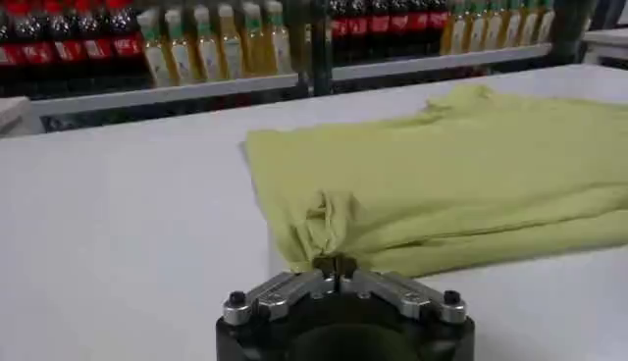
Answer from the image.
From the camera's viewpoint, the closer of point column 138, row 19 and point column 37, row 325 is point column 37, row 325.
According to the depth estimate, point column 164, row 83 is 94.0 centimeters from the camera.
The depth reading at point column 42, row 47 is 84.0 centimeters.
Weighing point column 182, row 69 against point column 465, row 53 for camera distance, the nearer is point column 182, row 69.
